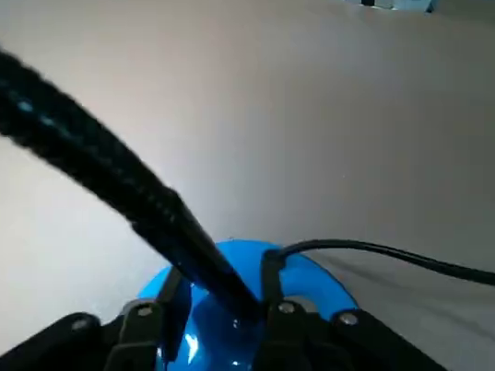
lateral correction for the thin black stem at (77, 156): left
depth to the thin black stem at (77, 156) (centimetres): 5
